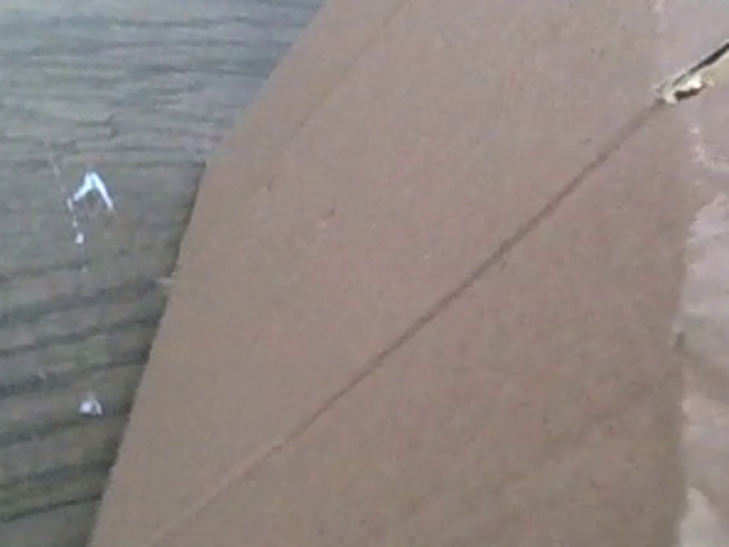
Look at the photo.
Pixel [20, 84] or pixel [371, 28], which one's closer?
pixel [371, 28]
How much distance separates the camera from pixel [445, 67]? Answer in cm. A rough figure will do.
15
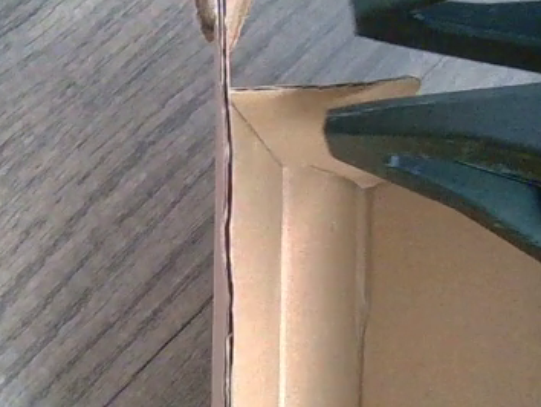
Pixel [297, 97] or pixel [436, 268], which one's closer?
pixel [297, 97]
How much distance separates the camera from pixel [535, 358]? Answer in cm. A rough figure will do.
17
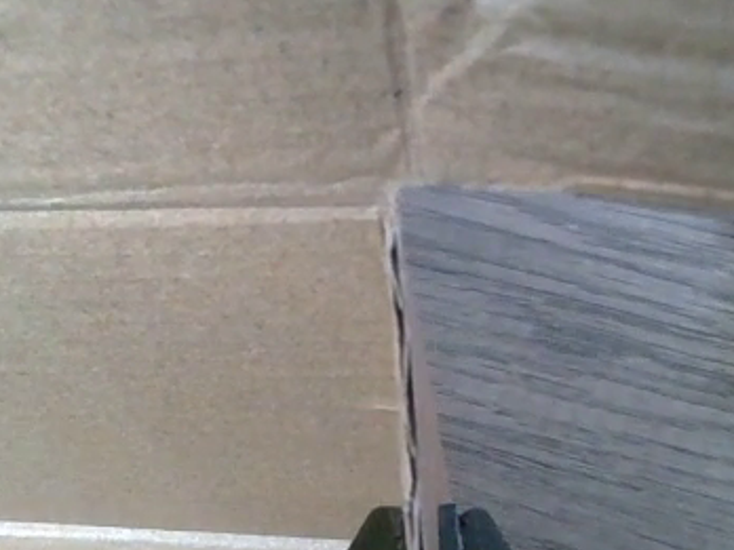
Pixel [60, 382] or pixel [688, 395], which one's closer?
pixel [60, 382]
How much distance separates the camera from pixel [102, 521]? Answer in cm. A rough figure will do.
12
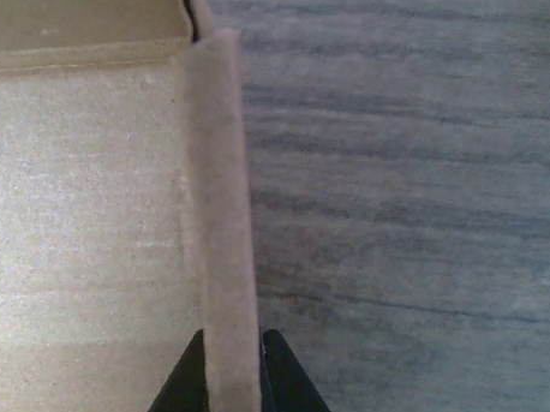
How much distance separates the camera from pixel [127, 218]? Answer in cm. A rough figure will do.
11
